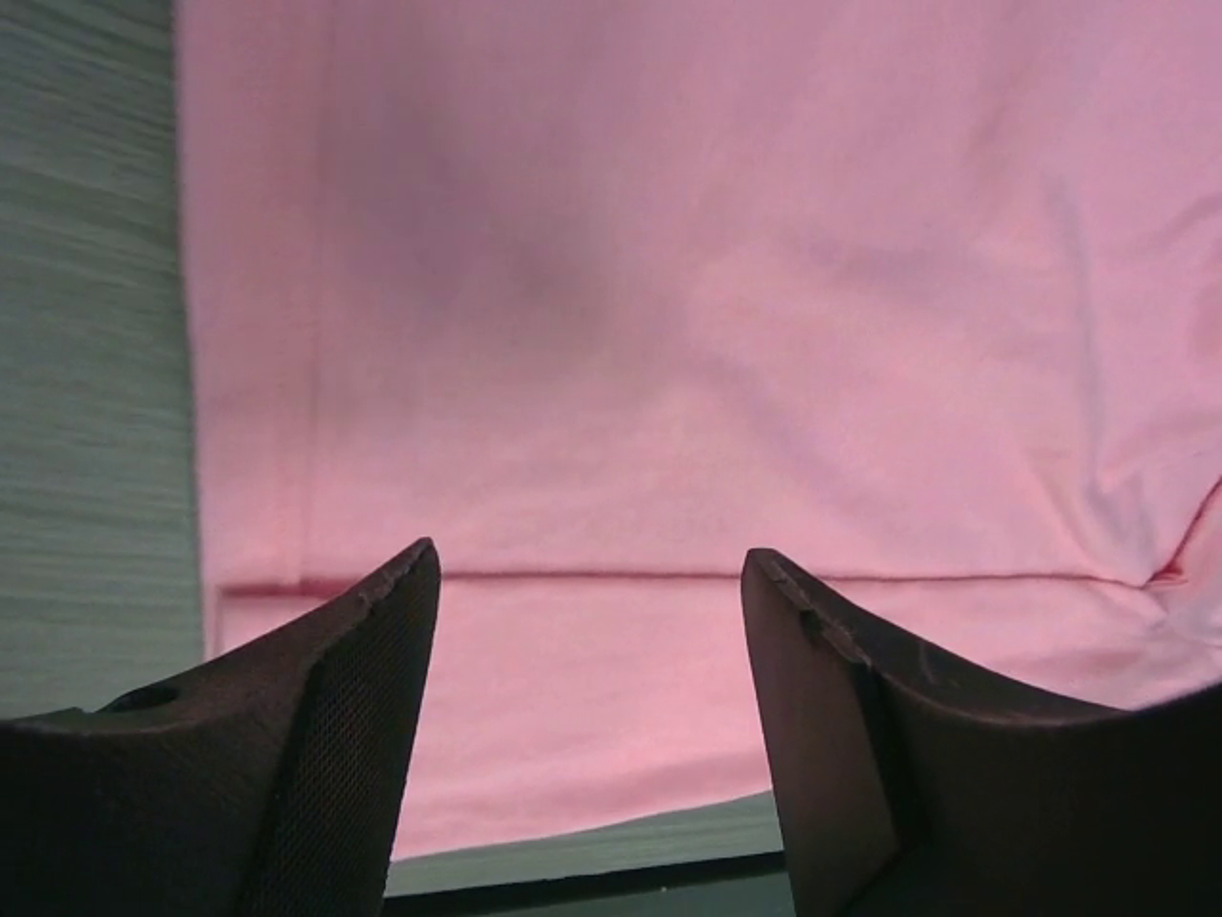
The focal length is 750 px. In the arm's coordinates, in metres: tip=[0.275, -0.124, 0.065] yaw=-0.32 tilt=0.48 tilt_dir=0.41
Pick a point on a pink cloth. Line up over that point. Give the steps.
Pink cloth: pixel (669, 344)
Where the gripper would land: (524, 433)
Offset right in the picture ≈ 0.038 m
Offset up in the picture ≈ 0.019 m
Picture right, in the arm's axes = (cos(yaw), sin(yaw)) = (cos(-0.32), sin(-0.32)) = (0.949, -0.315)
Picture up, in the arm's axes = (-sin(yaw), cos(yaw)) = (0.315, 0.949)
Move = offset right · picture right + offset up · picture up = 0.038 · (0.949, -0.315) + 0.019 · (0.315, 0.949) = (0.042, 0.006) m
Goal = tip + move = (0.275, -0.124) + (0.042, 0.006) = (0.317, -0.118) m
Length of the move = √(0.042² + 0.006²) = 0.042 m
Lined up already (within 0.02 m)? 0.042 ≥ 0.02, so no
